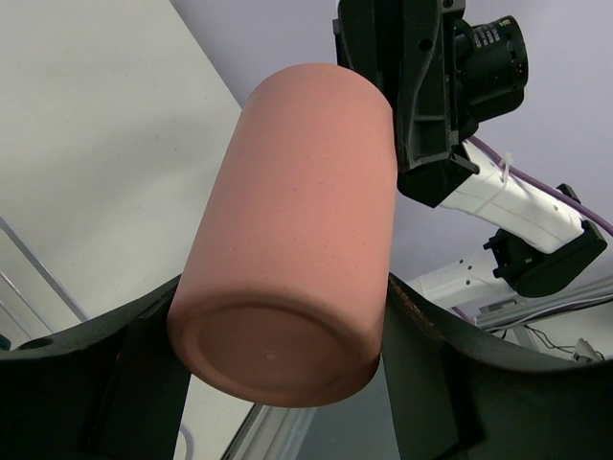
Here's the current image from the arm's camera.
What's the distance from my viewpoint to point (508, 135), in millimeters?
Around 716 mm.
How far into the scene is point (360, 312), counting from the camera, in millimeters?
Somewhere near 99 mm.
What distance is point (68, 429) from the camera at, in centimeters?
6.6 cm from the camera.
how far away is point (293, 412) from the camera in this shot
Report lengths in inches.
The depth is 22.6 in.
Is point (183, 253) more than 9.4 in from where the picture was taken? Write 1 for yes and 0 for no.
1
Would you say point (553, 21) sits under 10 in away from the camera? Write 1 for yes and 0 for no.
0
